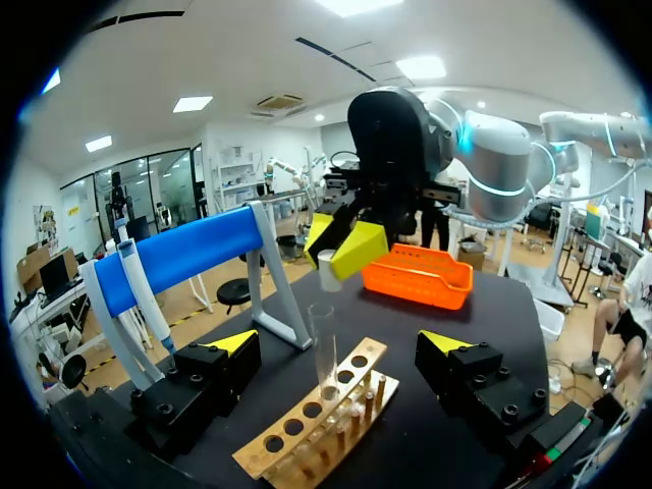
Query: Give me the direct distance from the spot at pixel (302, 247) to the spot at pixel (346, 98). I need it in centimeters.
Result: Around 300.5 cm, point to point.
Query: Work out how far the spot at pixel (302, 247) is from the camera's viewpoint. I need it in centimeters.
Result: Approximately 301.7 cm.
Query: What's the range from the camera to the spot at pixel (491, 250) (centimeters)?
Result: The spot at pixel (491, 250) sits about 249.6 cm away.
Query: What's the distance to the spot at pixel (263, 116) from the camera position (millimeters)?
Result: Roughly 3901 mm.
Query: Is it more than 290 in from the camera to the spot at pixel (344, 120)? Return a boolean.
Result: false
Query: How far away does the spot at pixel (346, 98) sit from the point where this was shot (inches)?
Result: The spot at pixel (346, 98) sits about 132.8 in away.
